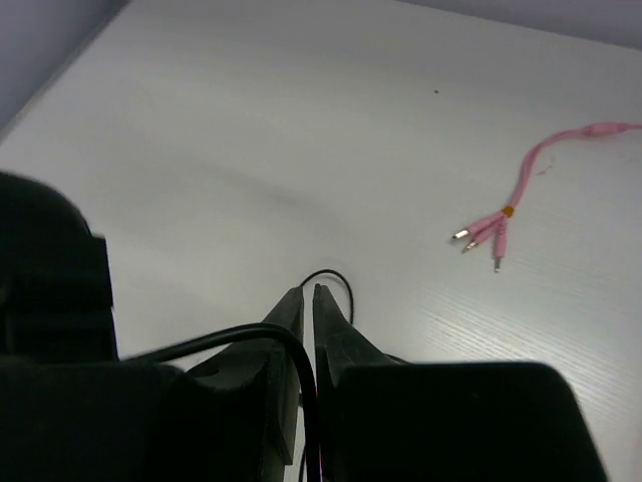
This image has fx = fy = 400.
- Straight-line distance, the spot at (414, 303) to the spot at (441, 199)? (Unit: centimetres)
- 11.1 centimetres
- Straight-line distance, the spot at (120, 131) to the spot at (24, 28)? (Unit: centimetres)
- 25.0 centimetres
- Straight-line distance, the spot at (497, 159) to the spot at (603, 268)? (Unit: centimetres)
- 14.1 centimetres
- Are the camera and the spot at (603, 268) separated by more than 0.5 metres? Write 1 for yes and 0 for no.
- 0
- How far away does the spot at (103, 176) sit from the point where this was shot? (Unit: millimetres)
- 483 millimetres
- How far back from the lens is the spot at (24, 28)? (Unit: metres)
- 0.573 metres
